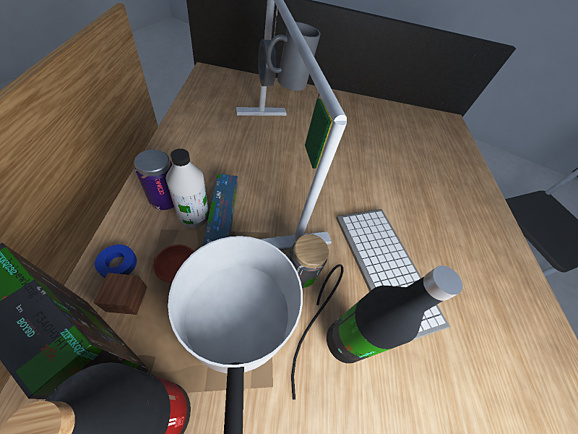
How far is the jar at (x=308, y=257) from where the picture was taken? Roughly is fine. It's about 469 mm away.
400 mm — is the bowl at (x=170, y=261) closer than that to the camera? No.
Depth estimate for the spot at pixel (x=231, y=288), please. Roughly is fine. Somewhere near 520 mm.
